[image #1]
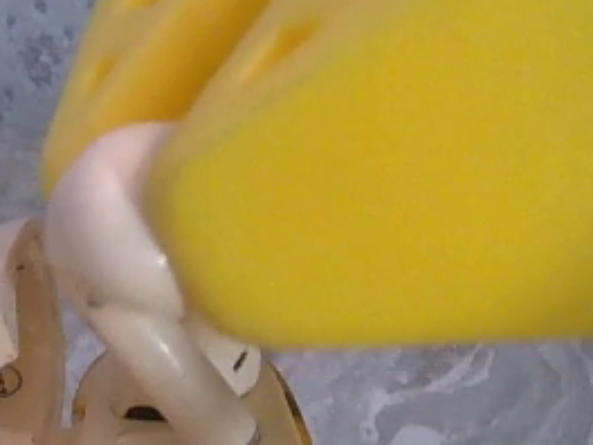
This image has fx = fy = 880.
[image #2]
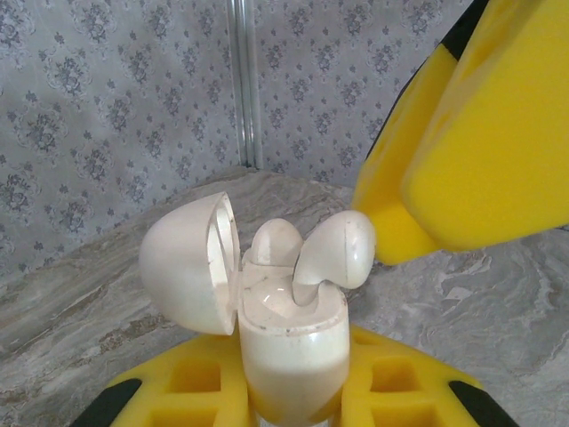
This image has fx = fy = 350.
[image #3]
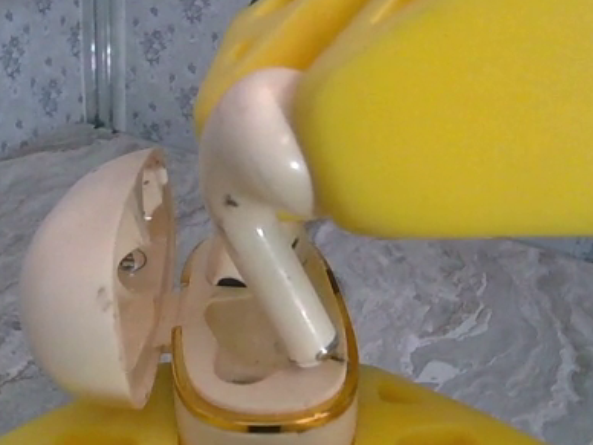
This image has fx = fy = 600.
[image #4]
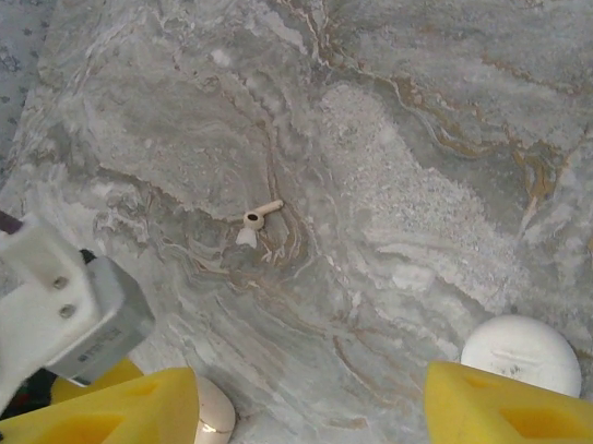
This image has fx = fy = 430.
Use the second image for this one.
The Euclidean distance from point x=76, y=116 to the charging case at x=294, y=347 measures 56.4cm.
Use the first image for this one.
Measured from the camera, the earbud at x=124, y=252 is 6.0cm away.
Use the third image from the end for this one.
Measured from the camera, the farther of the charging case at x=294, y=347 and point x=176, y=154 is point x=176, y=154.
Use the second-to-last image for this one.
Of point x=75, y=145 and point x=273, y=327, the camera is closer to point x=273, y=327.
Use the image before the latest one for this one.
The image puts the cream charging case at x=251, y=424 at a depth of 6.2cm.
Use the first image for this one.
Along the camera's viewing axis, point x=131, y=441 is 7.5cm out.
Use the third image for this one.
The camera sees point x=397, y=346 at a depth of 46.5cm.
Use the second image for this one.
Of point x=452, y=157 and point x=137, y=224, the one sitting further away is point x=137, y=224.
